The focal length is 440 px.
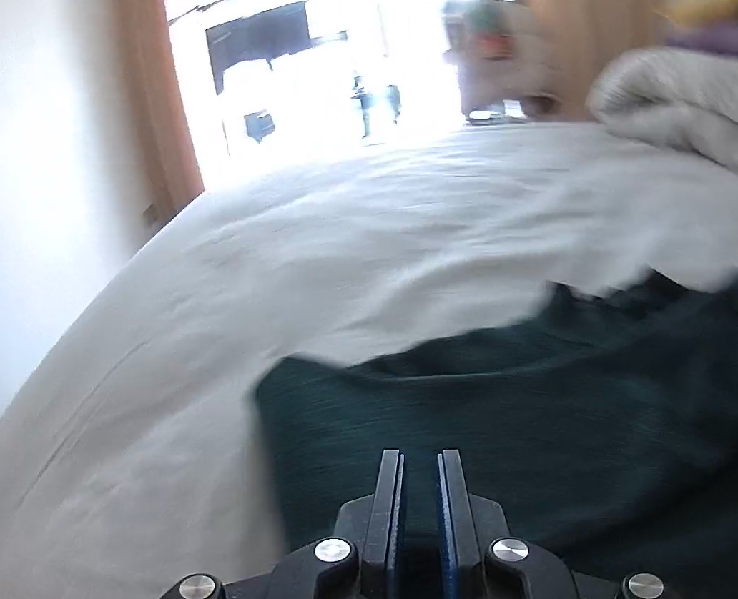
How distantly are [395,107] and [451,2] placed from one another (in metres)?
0.740

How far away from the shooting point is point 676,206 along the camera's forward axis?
620 mm

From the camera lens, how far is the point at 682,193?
68.0 centimetres

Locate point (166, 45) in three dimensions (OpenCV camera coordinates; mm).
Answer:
(-1023, -1279, 1779)

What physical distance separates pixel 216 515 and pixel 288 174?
99.6 centimetres

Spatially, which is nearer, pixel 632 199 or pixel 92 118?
pixel 632 199

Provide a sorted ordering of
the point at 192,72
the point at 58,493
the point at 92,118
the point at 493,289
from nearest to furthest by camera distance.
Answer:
the point at 58,493
the point at 493,289
the point at 92,118
the point at 192,72

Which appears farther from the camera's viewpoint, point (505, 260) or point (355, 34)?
point (355, 34)

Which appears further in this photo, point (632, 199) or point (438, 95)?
point (438, 95)

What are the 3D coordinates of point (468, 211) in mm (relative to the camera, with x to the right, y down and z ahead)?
(151, -140, 674)

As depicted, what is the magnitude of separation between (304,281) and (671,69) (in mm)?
1226

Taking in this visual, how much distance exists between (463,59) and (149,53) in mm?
1527

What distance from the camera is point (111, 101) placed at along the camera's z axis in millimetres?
1696

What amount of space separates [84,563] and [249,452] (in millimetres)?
151

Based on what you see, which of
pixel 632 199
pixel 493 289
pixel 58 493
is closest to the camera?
pixel 58 493

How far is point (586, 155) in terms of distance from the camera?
968mm

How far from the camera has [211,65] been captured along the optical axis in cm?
222.8

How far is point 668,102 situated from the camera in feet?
3.372

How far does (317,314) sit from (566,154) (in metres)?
0.867

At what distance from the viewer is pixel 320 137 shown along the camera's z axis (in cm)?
250.6

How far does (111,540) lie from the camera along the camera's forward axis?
231 millimetres

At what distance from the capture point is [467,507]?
0.089m

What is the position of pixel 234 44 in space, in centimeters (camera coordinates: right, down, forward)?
(-80.8, -148.8, 219.2)
